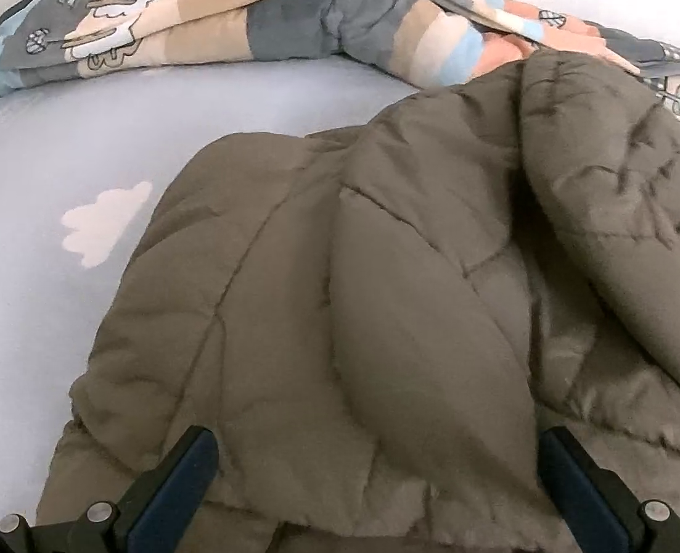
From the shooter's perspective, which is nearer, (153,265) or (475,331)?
(475,331)

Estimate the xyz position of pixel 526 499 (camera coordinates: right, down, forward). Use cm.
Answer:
(5.1, 6.1, 8.2)

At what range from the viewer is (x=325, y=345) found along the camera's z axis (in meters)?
0.123

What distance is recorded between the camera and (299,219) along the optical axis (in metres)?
0.151

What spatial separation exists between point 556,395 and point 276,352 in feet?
0.303

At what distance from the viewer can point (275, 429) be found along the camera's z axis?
11.3 cm

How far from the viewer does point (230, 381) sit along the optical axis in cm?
12.0

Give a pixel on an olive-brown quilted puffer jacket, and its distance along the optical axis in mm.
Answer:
(381, 352), 104 mm

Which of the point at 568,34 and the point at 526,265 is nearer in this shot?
the point at 526,265

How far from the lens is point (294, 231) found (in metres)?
0.148

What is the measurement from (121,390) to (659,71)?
729 mm

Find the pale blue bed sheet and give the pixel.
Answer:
[12, 290]

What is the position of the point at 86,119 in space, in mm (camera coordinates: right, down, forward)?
(-290, -185, 334)

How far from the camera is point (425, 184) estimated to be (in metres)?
0.125

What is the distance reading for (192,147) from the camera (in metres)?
0.297

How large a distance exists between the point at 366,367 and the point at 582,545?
0.252 feet

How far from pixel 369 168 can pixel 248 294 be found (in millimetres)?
62

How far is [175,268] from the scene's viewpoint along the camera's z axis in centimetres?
14.2
